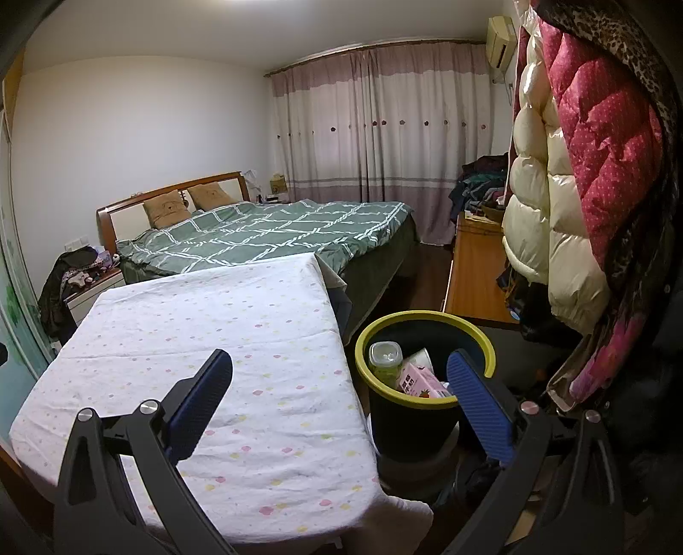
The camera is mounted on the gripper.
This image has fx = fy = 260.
Which is further into the scene, the wooden cabinet seen at (x=474, y=273) or the pink carton seen at (x=421, y=381)? Tell me briefly.
Farther: the wooden cabinet
Tell me the distance from the viewpoint to the cloth-covered table seen at (x=205, y=325). Tell me briefly.
Depth: 41.7 cm.
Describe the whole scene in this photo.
This is a lived-in bedroom with a large bed against the left wall and closed curtains across the far wall. A cloth-covered surface and a bin with discarded items are in the foreground, and coats hang on the right. The two jaws of a gripper show at the bottom of the view.
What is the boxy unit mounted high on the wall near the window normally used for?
Cooling or heating the room
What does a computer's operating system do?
It manages the computer's hardware and lets other programs run on it.
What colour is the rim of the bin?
The rim of the bin is yellow.
